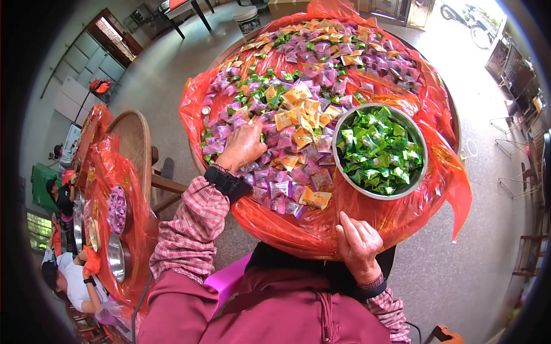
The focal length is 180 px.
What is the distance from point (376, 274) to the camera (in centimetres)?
27.3

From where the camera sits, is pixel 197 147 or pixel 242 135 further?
pixel 197 147

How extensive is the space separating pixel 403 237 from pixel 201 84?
697 mm

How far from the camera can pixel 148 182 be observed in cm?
47.6

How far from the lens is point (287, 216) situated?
0.360 m

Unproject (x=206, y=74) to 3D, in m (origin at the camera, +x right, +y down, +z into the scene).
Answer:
(-0.275, -0.336, 0.478)

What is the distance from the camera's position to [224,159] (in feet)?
0.956

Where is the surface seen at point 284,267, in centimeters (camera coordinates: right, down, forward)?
(-1.0, 23.2, 39.5)

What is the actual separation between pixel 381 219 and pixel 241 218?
285 millimetres

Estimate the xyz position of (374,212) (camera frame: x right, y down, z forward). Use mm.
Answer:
(177, 80, 329)

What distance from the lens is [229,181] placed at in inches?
11.24

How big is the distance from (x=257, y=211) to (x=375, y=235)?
23.1 cm

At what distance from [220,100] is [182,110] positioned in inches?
4.96

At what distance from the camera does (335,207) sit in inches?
14.11

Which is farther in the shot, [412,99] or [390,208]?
[412,99]

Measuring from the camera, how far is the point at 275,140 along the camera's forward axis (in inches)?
16.04

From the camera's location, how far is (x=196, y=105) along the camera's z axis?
0.458 metres

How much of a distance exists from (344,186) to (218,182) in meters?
0.251

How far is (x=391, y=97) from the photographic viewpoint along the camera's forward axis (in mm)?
403

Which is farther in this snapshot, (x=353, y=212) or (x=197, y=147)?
(x=197, y=147)

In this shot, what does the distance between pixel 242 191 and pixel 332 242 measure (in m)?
0.204
